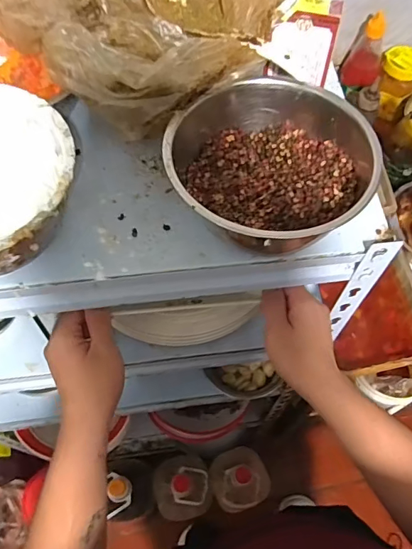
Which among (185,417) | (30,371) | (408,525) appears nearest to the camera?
(408,525)

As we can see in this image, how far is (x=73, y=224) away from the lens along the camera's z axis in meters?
0.420

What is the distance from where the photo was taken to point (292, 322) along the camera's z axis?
0.452 metres

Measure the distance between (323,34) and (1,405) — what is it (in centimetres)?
75.0

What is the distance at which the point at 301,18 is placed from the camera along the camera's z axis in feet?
1.267

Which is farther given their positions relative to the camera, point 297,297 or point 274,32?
point 297,297

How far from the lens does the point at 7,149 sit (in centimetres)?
39.6

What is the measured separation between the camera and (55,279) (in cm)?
39.3

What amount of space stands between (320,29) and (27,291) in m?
0.333

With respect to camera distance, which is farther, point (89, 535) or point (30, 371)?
point (30, 371)

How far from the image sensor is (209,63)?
1.253ft

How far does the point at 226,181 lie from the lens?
0.396 metres

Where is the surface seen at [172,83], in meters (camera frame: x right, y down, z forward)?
(-0.025, -0.152, 0.377)

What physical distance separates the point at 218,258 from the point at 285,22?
0.673 ft

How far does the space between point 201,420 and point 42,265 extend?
0.665 m

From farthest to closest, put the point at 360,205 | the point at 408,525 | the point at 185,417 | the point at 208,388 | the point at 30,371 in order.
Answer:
the point at 185,417
the point at 208,388
the point at 30,371
the point at 408,525
the point at 360,205

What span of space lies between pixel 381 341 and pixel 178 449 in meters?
0.762

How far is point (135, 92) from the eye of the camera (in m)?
0.379

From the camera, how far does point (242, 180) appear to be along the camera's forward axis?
0.399 metres

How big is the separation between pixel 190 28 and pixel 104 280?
0.239 meters

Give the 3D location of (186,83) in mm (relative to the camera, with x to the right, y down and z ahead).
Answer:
(-14, -154, 381)

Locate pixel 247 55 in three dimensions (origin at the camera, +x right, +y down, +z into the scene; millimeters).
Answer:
(37, -184, 396)

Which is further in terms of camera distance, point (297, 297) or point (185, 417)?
point (185, 417)
